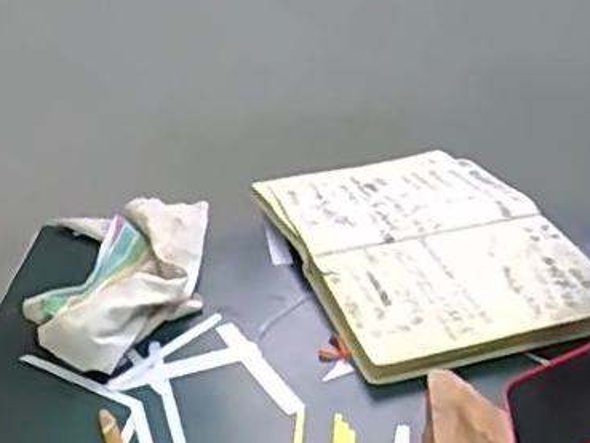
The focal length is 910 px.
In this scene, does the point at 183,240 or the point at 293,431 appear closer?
the point at 293,431

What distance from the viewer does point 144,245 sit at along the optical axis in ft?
2.478

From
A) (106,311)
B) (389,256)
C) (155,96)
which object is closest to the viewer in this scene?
(106,311)

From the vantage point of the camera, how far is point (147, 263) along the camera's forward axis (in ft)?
2.343

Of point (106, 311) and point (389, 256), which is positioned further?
point (389, 256)

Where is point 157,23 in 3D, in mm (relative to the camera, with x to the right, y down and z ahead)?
(-236, -340, 1540)

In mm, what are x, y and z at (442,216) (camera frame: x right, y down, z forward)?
(125, -4, 772)

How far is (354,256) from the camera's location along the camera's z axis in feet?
2.368

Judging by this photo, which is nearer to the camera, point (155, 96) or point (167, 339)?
point (167, 339)

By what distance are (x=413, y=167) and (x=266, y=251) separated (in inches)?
7.11

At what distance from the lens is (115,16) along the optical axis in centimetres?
152.7

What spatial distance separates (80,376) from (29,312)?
71 mm

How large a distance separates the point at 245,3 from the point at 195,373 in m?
0.986

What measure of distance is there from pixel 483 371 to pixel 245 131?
0.849m

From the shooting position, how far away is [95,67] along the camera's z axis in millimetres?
1537

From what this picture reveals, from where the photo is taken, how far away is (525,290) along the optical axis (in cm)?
68.3

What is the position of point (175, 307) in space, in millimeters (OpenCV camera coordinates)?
(-92, 66, 693)

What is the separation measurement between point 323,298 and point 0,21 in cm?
108.0

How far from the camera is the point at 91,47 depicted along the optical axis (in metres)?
1.523

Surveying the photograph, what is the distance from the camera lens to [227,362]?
0.656 meters

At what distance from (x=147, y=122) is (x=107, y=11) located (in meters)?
0.202

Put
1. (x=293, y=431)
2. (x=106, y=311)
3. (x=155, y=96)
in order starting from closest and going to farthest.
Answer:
(x=293, y=431) → (x=106, y=311) → (x=155, y=96)

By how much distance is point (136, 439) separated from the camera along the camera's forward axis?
1.957ft
